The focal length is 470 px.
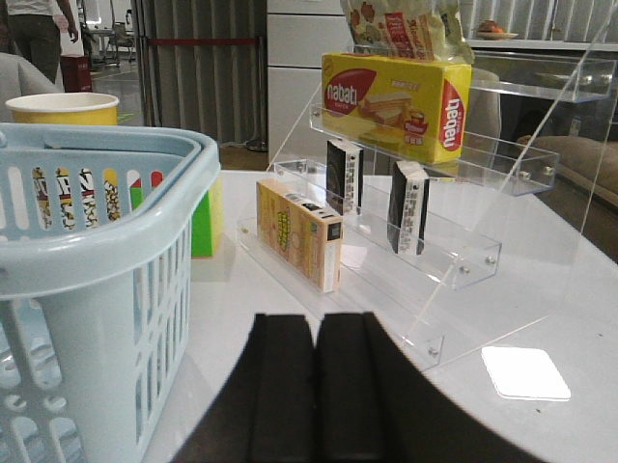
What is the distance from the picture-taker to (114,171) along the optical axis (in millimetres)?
385

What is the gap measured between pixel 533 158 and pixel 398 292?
203mm

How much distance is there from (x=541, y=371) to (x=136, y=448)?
1.055 ft

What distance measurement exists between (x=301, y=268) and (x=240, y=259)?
0.09 meters

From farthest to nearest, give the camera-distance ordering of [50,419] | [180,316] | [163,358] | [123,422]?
[180,316] → [163,358] → [123,422] → [50,419]

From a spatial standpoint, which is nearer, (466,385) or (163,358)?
(163,358)

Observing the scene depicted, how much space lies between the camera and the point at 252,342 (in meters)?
0.10

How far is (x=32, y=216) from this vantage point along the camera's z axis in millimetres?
398

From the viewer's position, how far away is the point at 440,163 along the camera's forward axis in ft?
1.51

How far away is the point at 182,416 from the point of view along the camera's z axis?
349 mm

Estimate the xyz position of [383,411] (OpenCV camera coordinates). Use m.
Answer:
(0.013, 0.033, 0.082)

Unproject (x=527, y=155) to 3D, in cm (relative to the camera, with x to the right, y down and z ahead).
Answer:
(17.4, -5.1, 37.6)

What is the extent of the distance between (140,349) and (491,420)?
0.839 ft

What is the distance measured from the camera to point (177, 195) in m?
0.25

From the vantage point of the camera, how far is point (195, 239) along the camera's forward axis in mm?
570

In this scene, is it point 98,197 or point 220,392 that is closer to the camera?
point 220,392

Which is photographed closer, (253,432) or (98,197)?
(253,432)

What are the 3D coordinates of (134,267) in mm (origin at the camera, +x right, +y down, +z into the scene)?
(-75, 21, 208)

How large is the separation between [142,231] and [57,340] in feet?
0.21

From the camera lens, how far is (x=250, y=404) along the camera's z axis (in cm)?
8.2

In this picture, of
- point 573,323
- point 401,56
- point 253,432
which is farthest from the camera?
point 401,56

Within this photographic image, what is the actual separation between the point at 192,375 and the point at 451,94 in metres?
0.33

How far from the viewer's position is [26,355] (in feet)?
0.73
